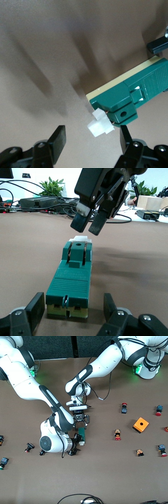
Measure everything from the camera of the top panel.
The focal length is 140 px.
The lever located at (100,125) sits 1.6 cm from the gripper's fingertips.
